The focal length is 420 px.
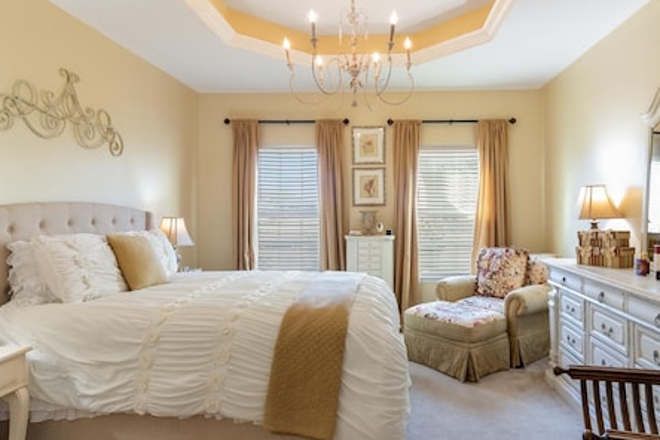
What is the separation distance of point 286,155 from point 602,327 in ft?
12.1

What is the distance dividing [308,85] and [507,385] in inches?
141

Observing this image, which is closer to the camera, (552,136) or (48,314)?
(48,314)

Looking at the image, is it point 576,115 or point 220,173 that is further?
point 220,173

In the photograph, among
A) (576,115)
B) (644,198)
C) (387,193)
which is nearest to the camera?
(644,198)

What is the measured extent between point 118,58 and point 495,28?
3.09 m

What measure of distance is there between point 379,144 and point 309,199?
3.44 feet

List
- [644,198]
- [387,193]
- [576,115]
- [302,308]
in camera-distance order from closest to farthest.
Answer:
[302,308]
[644,198]
[576,115]
[387,193]

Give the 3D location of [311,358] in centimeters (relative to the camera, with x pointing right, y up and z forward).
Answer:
(-8, -65, 197)

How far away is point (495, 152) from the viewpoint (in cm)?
462

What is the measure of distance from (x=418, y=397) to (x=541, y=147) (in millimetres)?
3196

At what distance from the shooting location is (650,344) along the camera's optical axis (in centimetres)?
194

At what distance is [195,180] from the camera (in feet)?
16.6

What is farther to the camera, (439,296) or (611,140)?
(439,296)

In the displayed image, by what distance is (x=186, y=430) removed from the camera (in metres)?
2.20

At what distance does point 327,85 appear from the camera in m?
4.63

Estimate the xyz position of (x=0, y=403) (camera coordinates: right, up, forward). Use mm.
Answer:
(-1594, -894, 2198)

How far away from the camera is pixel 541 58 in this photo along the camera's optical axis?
3700 millimetres

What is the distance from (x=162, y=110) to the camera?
4.33 m

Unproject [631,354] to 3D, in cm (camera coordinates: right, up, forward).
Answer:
(159, -71, 210)

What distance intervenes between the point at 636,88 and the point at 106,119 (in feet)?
13.2

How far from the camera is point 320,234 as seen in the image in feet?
16.2

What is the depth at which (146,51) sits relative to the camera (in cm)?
381
